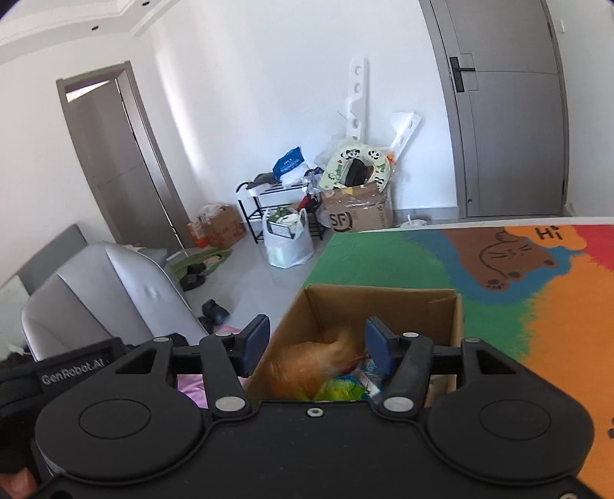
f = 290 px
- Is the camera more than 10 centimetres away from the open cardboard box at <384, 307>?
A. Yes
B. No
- A.
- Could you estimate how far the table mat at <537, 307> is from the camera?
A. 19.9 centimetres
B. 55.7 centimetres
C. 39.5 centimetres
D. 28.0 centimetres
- D.
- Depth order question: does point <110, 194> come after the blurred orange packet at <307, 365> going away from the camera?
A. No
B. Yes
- B.
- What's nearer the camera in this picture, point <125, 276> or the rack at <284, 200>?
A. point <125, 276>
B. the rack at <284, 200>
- A.
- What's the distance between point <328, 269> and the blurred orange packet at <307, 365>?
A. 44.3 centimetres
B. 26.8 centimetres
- B.
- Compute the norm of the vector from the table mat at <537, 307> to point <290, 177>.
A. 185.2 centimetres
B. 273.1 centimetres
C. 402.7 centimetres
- A.
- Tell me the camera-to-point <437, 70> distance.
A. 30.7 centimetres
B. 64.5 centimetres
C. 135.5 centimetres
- C.
